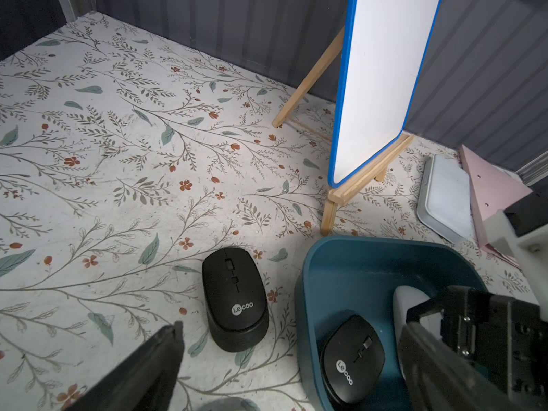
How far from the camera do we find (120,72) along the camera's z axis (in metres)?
0.395

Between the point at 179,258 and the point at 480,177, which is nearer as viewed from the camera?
the point at 179,258

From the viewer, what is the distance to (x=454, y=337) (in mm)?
153

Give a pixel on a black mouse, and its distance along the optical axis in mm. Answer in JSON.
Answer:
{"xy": [234, 298], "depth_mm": 225}

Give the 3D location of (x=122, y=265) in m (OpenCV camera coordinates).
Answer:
(-0.152, 0.057, 0.243)

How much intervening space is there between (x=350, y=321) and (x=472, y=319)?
0.116m

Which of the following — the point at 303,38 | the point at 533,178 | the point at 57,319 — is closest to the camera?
the point at 57,319

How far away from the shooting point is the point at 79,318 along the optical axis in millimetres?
212

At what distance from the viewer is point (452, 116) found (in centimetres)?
56.7

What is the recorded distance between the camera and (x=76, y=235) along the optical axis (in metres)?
0.248

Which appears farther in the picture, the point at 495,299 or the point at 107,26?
the point at 107,26

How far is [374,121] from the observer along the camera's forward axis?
272mm

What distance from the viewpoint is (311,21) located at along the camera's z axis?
46.5 centimetres

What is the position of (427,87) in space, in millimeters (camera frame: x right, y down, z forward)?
(364, -261, 522)

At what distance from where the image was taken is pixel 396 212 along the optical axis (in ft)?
1.302

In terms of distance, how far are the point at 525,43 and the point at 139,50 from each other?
0.759m

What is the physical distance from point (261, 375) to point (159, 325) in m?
0.106

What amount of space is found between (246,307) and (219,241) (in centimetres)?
8.9
